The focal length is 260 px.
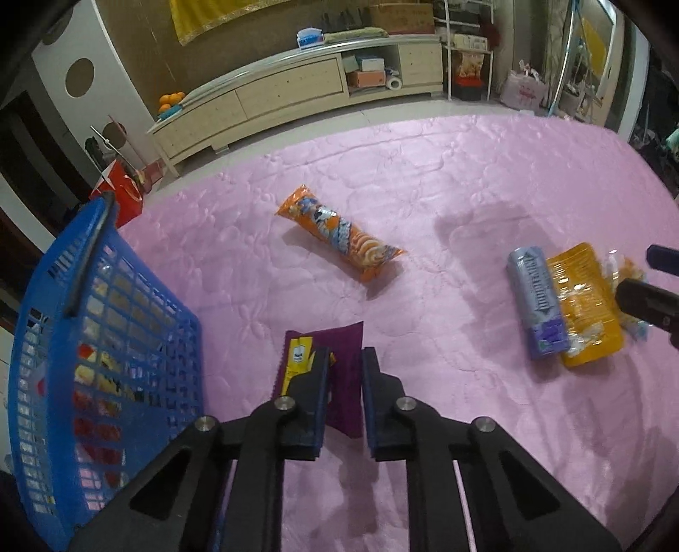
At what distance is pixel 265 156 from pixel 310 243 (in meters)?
0.170

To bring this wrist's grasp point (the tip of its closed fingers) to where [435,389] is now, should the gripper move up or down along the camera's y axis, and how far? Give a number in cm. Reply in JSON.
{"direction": "down", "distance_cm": 2.6}

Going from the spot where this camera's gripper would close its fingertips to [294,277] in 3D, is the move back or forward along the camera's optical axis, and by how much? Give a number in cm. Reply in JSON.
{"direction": "forward", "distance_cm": 6.0}

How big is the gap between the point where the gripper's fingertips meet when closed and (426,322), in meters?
0.060

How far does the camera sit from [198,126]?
103.1 centimetres

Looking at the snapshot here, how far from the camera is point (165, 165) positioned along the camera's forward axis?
1371 millimetres

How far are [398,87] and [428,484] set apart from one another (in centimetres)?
155.3

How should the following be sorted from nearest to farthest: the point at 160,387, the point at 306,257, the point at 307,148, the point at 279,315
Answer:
1. the point at 160,387
2. the point at 279,315
3. the point at 306,257
4. the point at 307,148

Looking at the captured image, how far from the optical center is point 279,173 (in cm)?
26.3

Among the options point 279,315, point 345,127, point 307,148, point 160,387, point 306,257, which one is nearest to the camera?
point 160,387

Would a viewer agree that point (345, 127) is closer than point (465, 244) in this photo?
No

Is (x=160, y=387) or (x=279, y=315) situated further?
(x=279, y=315)

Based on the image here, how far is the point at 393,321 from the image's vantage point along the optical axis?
0.161 m

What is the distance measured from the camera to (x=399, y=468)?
0.117 meters

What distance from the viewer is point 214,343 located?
17.5 centimetres

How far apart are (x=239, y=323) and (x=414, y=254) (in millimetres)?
138

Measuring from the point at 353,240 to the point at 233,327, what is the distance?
10.7 centimetres

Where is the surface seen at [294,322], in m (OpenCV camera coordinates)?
(-0.033, 0.025, 0.173)

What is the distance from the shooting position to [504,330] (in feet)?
0.469

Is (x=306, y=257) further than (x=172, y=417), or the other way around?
(x=306, y=257)

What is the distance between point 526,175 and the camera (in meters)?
0.206

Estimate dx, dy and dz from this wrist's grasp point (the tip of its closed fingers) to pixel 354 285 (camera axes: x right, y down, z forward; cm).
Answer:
(0.8, -3.4, 4.8)

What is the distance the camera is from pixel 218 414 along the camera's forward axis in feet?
0.487

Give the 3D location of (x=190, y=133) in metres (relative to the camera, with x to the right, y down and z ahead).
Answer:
(-0.813, -0.812, 1.043)

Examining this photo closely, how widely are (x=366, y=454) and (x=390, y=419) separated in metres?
0.073

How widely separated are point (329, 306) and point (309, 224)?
0.064 metres

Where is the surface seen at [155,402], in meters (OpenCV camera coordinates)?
(-0.101, 0.063, 0.103)
